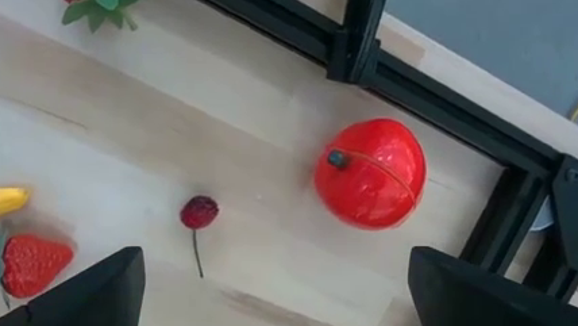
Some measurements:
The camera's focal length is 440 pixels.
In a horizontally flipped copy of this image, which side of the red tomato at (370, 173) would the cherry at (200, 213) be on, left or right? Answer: right
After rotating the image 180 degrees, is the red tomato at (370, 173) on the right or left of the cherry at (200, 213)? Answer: left
